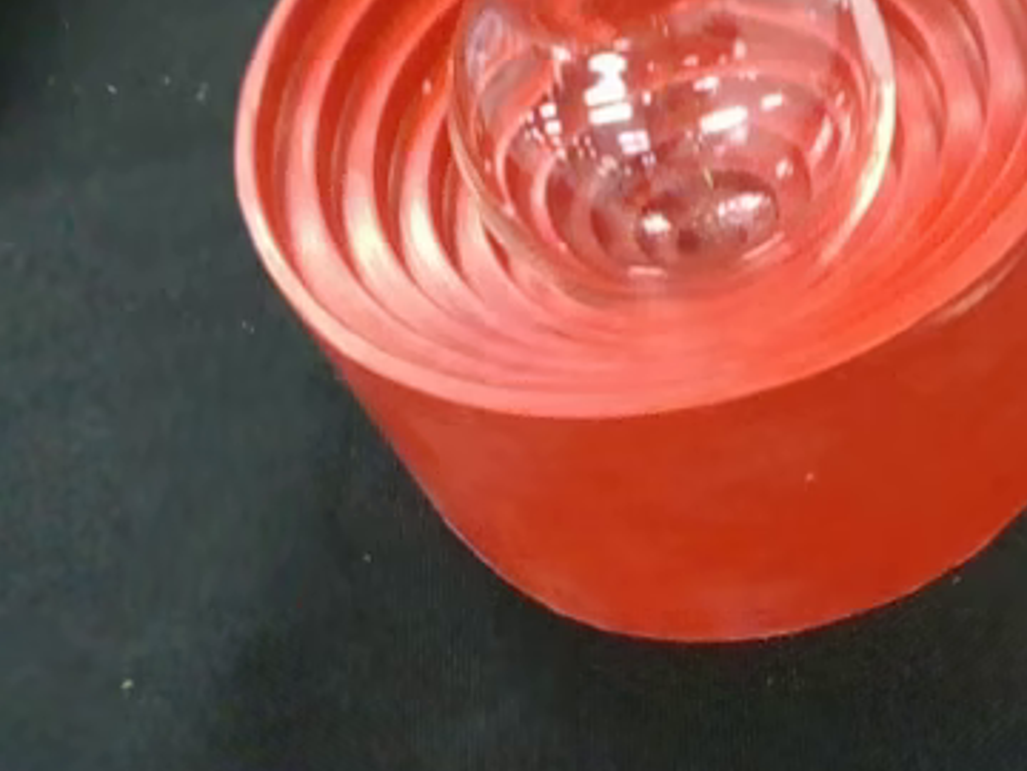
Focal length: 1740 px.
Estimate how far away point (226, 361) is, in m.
0.237
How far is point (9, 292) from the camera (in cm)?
25.2
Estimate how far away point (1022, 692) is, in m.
0.188
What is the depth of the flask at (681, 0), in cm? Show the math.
Physical size ≈ 4.3 cm
Endpoints: (474, 0), (871, 0)
Size in pixels = 871 - 474 = 397 px
Depth = focal length × physical size / size in pixels = 1740 × 4.3 / 397 = 18.8 cm
